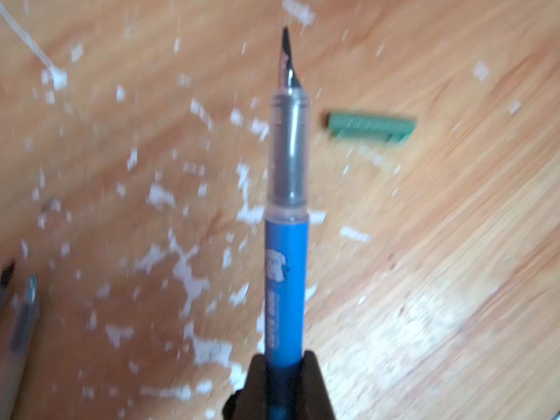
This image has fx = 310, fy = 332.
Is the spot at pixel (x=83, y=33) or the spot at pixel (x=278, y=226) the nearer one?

spot at pixel (x=278, y=226)

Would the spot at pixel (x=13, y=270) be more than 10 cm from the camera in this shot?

yes

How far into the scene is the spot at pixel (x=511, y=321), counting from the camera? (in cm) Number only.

19.7

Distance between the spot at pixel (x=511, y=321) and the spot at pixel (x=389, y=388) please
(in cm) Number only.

8.7

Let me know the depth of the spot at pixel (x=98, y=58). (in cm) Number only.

21.1

